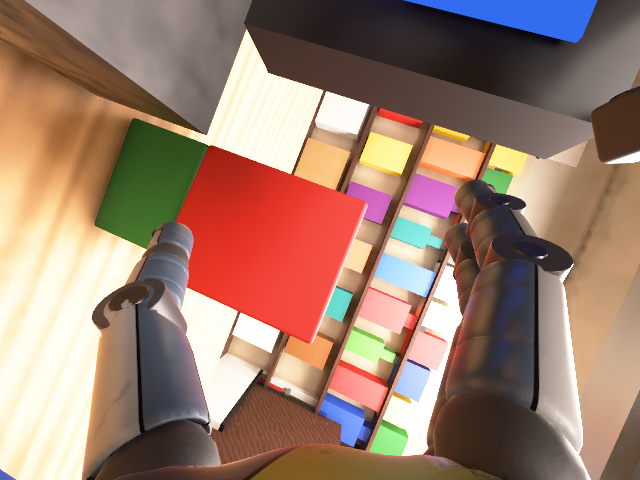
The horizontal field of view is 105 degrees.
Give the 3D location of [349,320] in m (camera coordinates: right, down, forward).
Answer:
(0.269, 0.734, 2.238)

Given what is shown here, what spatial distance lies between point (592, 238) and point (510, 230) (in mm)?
3151

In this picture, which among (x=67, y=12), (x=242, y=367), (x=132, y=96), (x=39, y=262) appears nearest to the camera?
(x=67, y=12)

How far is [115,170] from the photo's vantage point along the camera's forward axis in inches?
13.15

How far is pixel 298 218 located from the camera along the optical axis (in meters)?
0.295

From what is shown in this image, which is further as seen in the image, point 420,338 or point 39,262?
point 420,338

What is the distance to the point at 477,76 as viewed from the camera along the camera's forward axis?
0.119 metres

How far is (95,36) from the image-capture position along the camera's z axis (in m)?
0.149

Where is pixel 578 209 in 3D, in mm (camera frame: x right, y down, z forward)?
(2374, -280, 2255)

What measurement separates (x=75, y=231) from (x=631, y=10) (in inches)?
20.28

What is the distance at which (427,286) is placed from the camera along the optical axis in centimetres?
203.9

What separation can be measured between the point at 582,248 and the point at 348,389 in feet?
8.064

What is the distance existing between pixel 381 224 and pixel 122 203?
2057mm

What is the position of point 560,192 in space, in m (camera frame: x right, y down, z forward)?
(2.231, -0.441, 2.277)

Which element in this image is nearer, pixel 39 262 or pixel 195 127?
pixel 195 127

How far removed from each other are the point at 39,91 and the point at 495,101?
391 mm

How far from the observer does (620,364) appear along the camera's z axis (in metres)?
1.437

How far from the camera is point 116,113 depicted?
1.032 feet

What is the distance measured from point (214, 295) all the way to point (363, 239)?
2.009 metres

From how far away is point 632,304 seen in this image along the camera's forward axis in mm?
1494

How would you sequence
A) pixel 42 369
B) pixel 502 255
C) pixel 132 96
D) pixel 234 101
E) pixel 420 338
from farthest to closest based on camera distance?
pixel 420 338 > pixel 234 101 > pixel 42 369 > pixel 132 96 > pixel 502 255

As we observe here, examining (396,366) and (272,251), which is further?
(396,366)

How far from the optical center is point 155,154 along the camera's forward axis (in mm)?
326
